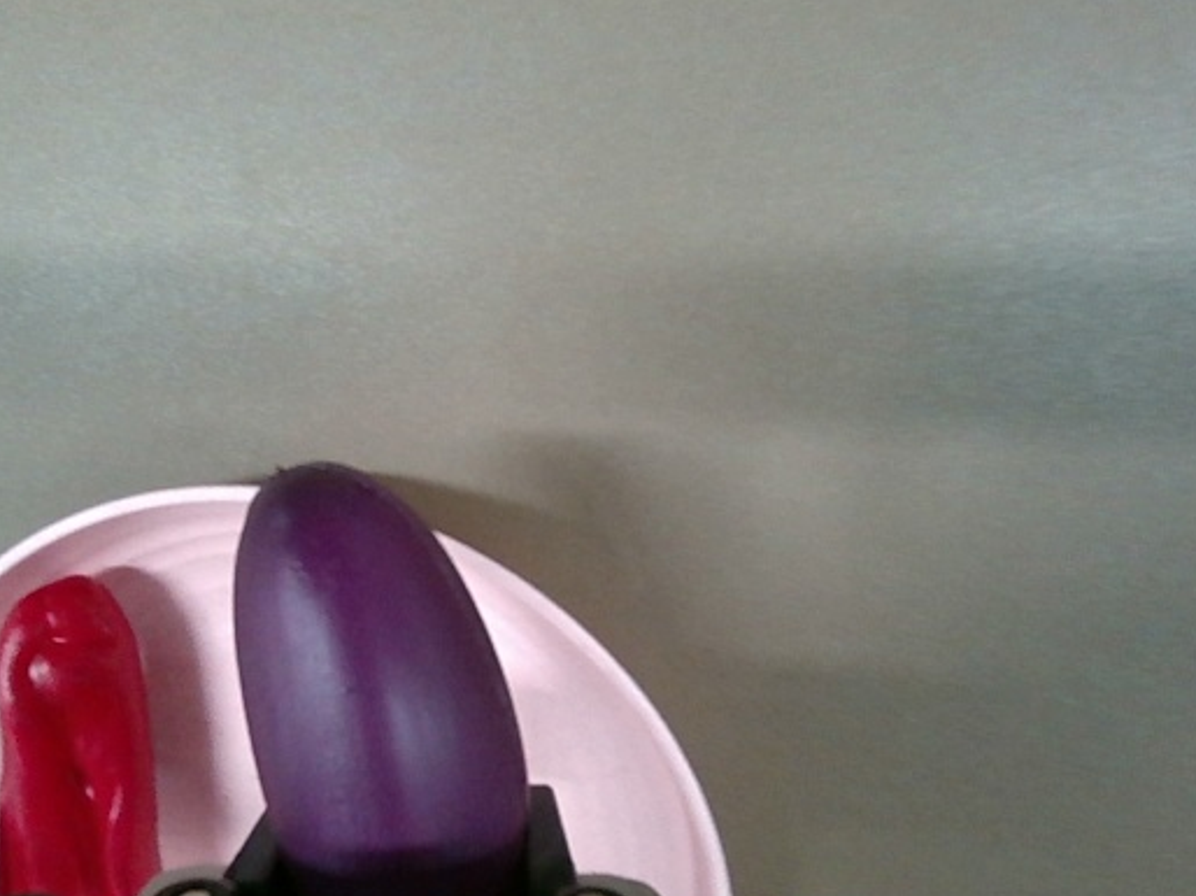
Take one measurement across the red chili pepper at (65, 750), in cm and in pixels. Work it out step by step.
Physical size ≈ 3.1 cm
Edges: (3, 750), (152, 750)
Size in pixels = 152 − 3 = 149 px
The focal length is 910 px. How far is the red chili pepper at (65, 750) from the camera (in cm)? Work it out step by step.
Depth = focal length × physical size ÷ size in pixels = 910 × 3.1 ÷ 149 = 18.9 cm
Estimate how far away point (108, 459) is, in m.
0.210
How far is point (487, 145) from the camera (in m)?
0.178
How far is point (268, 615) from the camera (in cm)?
11.7
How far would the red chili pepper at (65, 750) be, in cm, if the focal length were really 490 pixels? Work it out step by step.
Depth = focal length × physical size ÷ size in pixels = 490 × 3.1 ÷ 149 = 10.2 cm
